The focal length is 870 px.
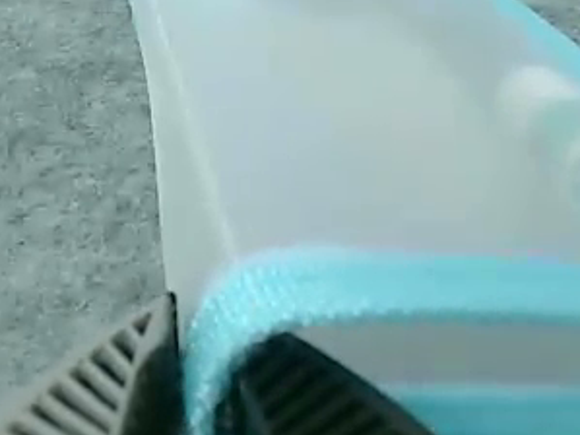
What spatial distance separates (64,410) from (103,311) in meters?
0.134

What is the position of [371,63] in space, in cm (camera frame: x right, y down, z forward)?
(2.5, -4.7, 26.7)

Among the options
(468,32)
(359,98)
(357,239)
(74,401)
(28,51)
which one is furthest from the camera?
(28,51)

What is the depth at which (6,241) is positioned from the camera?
252 mm

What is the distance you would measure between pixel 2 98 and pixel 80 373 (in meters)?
0.205

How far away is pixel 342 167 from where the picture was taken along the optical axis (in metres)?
0.235

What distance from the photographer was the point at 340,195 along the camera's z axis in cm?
22.9

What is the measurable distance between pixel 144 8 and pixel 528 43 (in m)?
0.135

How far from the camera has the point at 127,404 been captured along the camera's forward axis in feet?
0.340

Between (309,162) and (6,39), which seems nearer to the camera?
(309,162)

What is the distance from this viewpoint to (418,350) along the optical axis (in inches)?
7.74

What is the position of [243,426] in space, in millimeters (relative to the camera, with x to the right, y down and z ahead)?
(-6, 26, 110)

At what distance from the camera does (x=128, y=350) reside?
11.7cm

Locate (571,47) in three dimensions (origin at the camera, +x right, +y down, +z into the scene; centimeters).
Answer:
(9.2, -5.5, 28.5)

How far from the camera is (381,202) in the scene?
0.751ft

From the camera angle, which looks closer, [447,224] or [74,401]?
[74,401]

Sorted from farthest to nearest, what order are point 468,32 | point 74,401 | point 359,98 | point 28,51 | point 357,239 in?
point 28,51, point 468,32, point 359,98, point 357,239, point 74,401

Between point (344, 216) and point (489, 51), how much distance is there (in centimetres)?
8.6

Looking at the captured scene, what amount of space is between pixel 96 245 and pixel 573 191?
0.434ft

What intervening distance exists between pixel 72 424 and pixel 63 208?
166 millimetres

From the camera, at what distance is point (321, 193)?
0.754 feet

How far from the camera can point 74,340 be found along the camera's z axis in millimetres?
228
